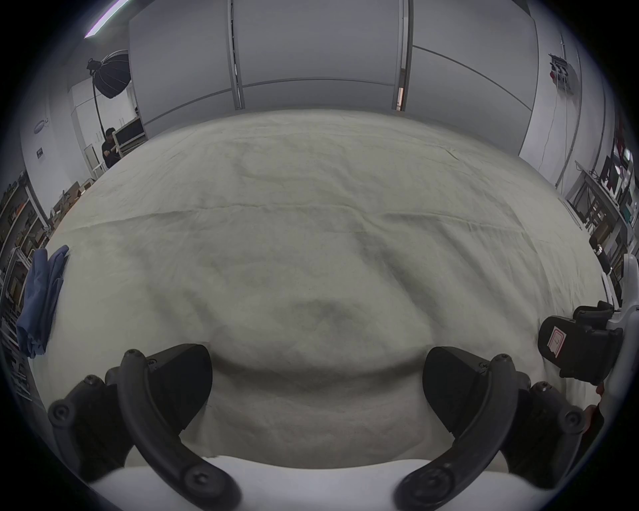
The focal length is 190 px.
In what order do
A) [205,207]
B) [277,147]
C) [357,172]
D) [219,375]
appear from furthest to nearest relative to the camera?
[277,147] > [357,172] > [205,207] > [219,375]

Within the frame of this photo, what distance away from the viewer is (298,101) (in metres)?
0.916

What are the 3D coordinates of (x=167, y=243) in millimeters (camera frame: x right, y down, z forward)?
(-119, -10, 117)

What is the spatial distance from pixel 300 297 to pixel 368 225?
68 mm

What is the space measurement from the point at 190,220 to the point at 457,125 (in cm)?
155.3

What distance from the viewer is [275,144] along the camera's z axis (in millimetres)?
227

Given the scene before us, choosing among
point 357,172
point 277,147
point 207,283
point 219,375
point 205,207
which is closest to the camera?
point 219,375

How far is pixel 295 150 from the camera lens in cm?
20.9

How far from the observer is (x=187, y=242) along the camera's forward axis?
117 millimetres

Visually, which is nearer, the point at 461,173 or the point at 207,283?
the point at 207,283

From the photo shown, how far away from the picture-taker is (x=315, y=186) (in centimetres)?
15.4

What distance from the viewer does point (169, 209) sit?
0.144m

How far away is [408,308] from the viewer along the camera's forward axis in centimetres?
9.0

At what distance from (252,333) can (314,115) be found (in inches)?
18.01

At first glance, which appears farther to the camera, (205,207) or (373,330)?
(205,207)

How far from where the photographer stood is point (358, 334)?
3.25 inches

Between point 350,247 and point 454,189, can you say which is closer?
point 350,247

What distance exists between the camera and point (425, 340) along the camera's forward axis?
0.259ft

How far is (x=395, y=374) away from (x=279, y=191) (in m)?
0.151

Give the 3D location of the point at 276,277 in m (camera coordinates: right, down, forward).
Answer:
(-0.024, 0.012, 0.101)

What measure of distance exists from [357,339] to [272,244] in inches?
2.93

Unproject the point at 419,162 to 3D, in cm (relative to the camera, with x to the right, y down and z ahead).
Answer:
(12.6, -11.8, 19.9)
